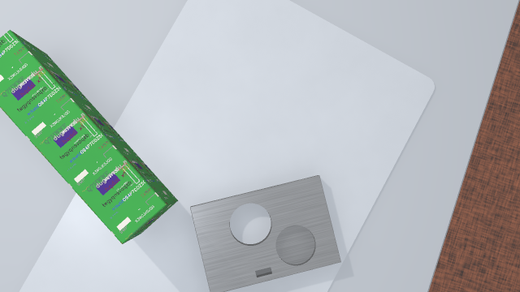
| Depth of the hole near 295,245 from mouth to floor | 7 millimetres |
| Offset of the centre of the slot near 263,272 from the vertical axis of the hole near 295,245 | 41 millimetres |
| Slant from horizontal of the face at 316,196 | 0 deg |
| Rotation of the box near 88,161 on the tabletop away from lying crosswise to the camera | 48 deg |
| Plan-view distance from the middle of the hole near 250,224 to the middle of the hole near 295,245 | 49 millimetres |
